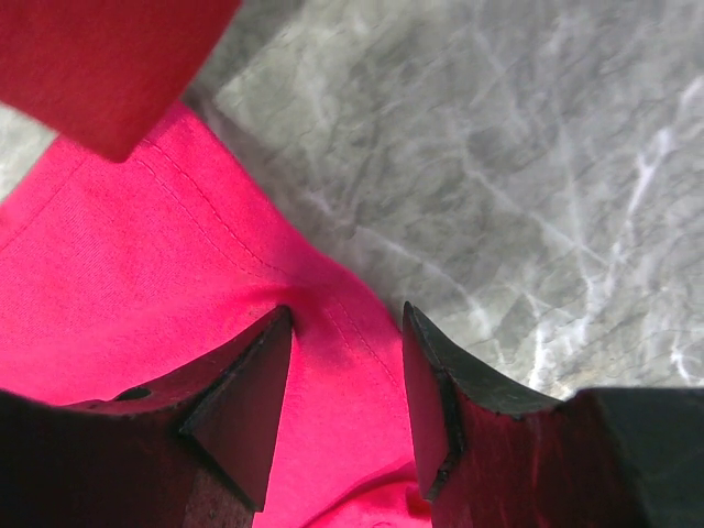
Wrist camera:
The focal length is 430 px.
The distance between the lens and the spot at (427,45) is 116 mm.
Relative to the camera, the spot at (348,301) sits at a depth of 148 mm.
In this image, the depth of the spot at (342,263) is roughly 144 mm.
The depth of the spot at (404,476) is 187 mm.
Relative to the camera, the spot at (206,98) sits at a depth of 119 mm.
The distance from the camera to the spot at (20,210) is 129 mm.
